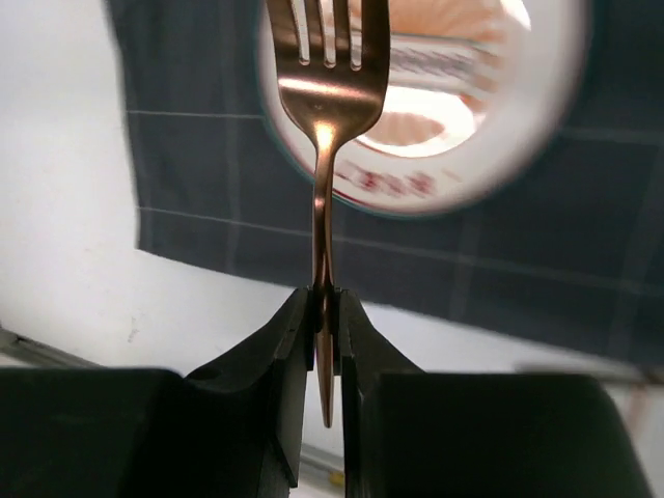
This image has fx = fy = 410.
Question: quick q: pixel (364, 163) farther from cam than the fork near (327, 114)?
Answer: yes

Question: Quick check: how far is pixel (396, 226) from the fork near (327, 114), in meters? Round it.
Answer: 0.17 meters

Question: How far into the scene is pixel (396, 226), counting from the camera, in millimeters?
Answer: 290 millimeters

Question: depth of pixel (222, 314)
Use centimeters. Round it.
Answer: 39 centimeters

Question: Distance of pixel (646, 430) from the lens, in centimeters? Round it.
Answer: 29 centimeters

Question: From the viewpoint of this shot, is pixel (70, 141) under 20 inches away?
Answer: yes

